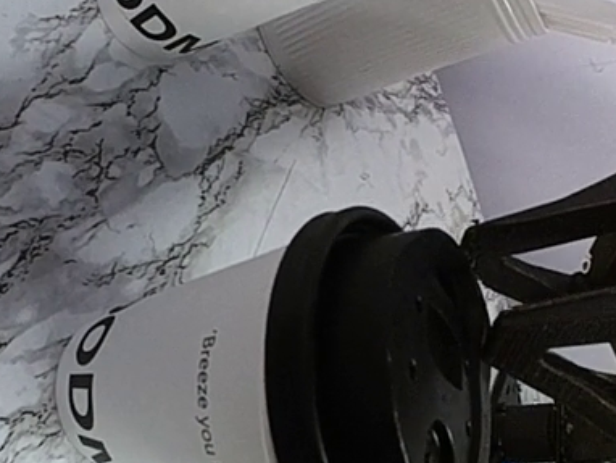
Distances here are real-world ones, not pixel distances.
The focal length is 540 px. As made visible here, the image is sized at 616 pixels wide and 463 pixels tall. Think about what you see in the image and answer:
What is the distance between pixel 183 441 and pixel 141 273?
0.108 meters

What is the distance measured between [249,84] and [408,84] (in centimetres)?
24.9

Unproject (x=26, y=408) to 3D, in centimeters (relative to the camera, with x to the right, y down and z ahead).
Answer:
(-9.4, 5.9, 15.9)

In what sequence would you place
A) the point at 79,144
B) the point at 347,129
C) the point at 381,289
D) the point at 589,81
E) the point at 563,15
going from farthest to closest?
the point at 589,81 > the point at 347,129 > the point at 563,15 > the point at 79,144 > the point at 381,289

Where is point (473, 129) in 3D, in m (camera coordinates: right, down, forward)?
(0.205, -0.126, 0.647)

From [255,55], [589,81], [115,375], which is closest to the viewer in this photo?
[115,375]

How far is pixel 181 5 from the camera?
0.654 ft

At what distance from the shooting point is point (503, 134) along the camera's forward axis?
63.0cm

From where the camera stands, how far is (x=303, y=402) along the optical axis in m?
0.094

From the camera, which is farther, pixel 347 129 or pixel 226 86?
pixel 347 129

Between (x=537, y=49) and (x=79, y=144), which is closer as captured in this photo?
(x=79, y=144)

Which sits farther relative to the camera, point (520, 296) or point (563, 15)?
point (563, 15)

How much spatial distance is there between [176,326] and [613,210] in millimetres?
131

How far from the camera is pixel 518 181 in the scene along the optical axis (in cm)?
63.9

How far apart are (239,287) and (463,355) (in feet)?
0.204

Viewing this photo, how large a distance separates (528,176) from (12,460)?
2.041 feet

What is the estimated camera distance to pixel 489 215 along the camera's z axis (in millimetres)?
671

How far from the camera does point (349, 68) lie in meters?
0.316

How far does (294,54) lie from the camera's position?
1.033 ft

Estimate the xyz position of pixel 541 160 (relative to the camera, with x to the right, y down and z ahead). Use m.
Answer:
(0.283, -0.087, 0.618)

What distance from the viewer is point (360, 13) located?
284mm

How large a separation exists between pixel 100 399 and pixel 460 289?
0.105 metres

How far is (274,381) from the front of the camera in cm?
9.7
